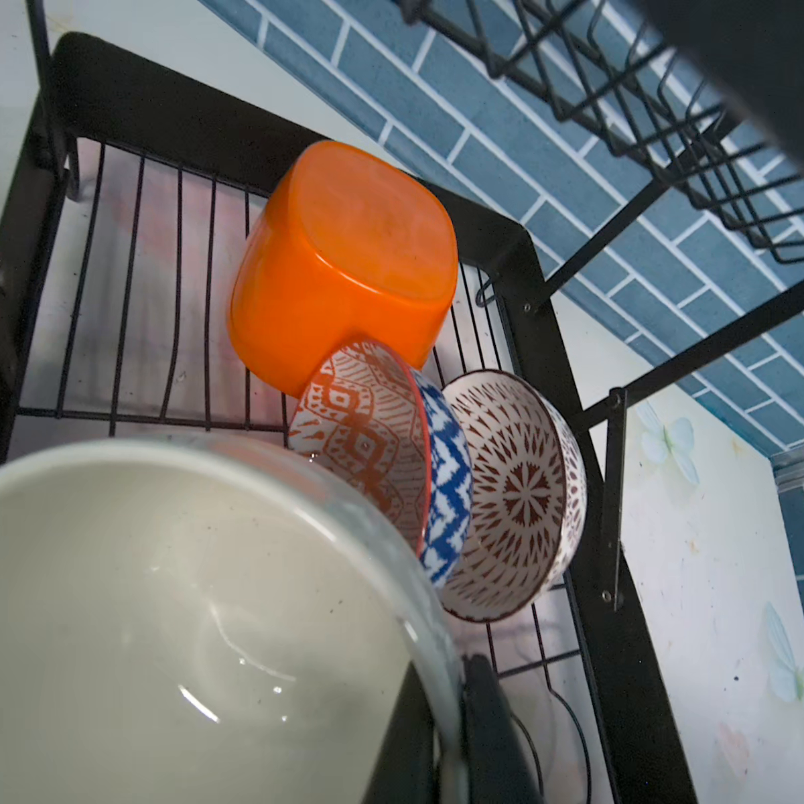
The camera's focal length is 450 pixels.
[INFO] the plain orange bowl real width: 10 centimeters
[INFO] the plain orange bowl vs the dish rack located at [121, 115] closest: the plain orange bowl
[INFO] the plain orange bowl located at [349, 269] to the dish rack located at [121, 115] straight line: 15 centimeters
